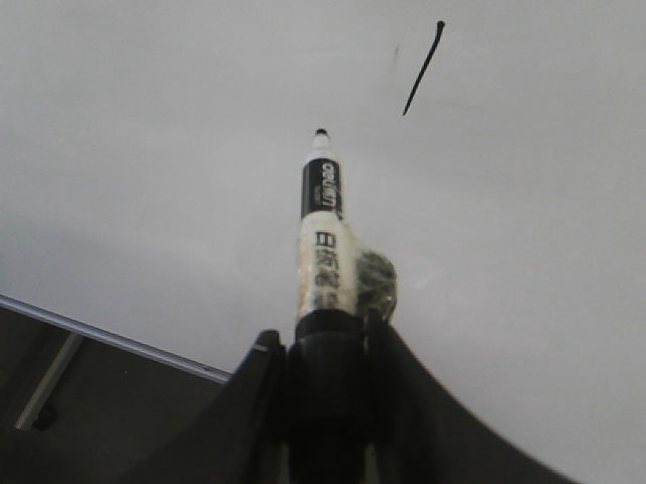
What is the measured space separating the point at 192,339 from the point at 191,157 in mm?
198

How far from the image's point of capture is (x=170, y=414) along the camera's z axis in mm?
1185

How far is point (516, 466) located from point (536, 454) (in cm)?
40.7

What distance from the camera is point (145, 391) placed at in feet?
4.008

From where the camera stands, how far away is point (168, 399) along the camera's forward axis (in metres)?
1.203

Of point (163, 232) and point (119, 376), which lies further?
point (119, 376)

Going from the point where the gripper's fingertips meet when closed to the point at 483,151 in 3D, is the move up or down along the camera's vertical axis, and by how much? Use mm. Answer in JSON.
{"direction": "up", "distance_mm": 81}

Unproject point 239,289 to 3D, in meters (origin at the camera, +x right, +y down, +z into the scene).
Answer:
(-0.071, 0.053, 0.442)

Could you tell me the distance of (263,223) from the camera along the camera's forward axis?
1.306 feet

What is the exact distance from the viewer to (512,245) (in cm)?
33.3

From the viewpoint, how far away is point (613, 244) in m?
0.310

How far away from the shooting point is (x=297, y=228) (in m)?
0.389

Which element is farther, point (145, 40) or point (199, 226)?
point (199, 226)

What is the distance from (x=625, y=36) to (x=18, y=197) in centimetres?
51.0

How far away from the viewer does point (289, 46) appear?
0.325 m

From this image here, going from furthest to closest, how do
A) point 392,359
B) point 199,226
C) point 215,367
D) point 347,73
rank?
point 215,367
point 199,226
point 347,73
point 392,359

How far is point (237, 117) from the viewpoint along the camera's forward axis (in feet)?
1.188

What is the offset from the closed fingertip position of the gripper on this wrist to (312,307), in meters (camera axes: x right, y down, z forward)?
(-0.005, -0.012, 0.011)

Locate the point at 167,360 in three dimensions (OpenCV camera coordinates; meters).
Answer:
(-0.159, 0.135, 0.520)

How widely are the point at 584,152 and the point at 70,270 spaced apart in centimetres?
47.3

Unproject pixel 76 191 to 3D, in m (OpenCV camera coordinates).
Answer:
(-0.222, -0.036, 0.456)

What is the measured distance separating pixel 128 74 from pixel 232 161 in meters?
0.101

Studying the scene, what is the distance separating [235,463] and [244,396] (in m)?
0.018

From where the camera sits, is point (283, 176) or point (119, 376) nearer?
point (283, 176)

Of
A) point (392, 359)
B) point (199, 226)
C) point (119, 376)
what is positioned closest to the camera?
point (392, 359)

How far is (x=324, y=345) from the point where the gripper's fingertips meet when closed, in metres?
0.017

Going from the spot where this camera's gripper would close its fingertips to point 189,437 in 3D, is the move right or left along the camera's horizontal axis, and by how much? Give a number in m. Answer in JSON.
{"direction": "left", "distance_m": 0.022}
